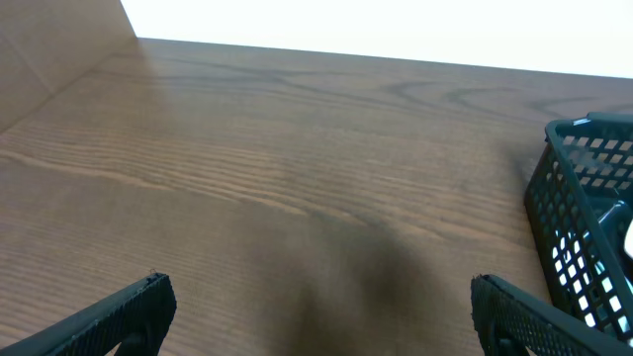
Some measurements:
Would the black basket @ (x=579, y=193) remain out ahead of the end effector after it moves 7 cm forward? yes
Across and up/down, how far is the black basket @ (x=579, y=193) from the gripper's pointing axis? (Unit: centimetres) 19.5 cm right, 4.2 cm down
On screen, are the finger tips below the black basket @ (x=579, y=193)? yes
